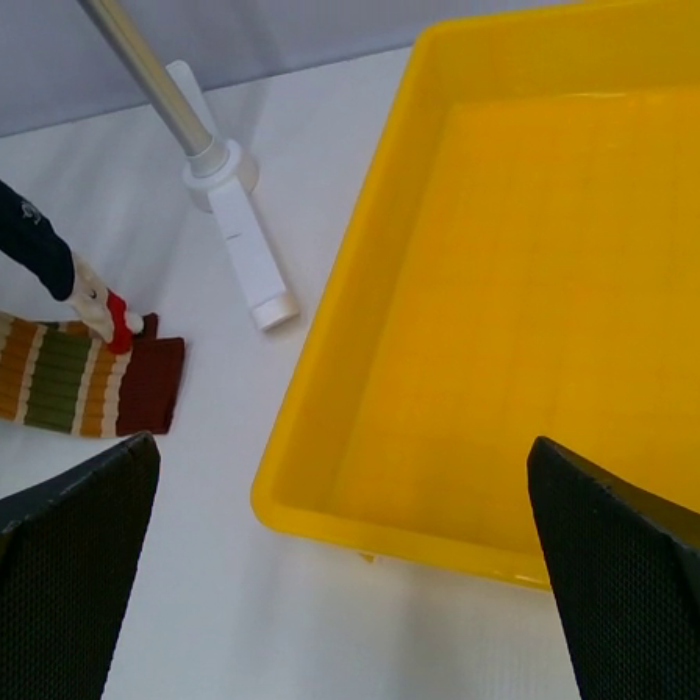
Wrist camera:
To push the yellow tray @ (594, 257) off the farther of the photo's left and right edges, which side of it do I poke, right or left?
Right

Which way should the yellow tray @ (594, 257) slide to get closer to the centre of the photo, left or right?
Left

